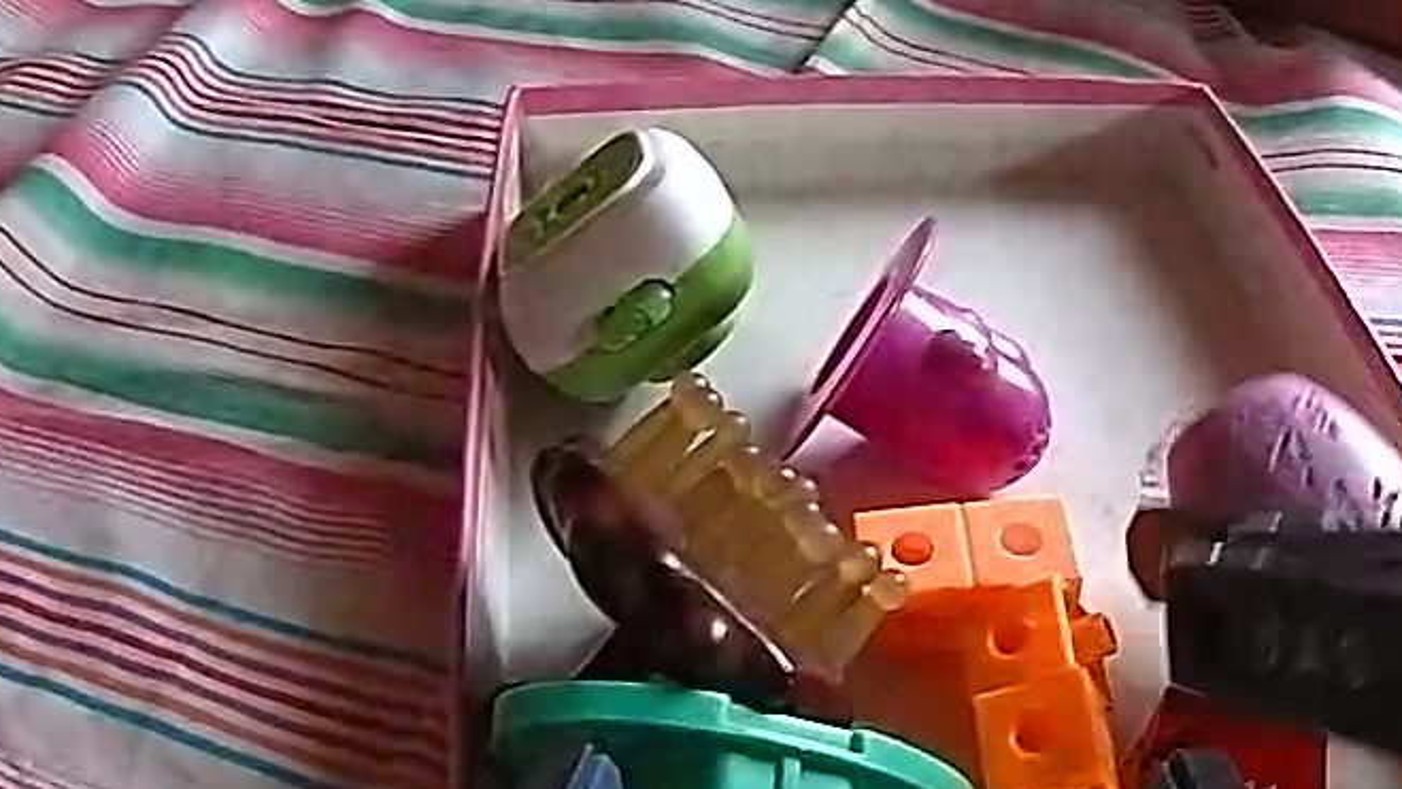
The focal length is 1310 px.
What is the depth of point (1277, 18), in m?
0.444
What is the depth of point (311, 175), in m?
0.329
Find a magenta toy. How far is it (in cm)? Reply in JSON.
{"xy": [1283, 447], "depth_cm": 21.9}
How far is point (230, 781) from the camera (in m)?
0.205
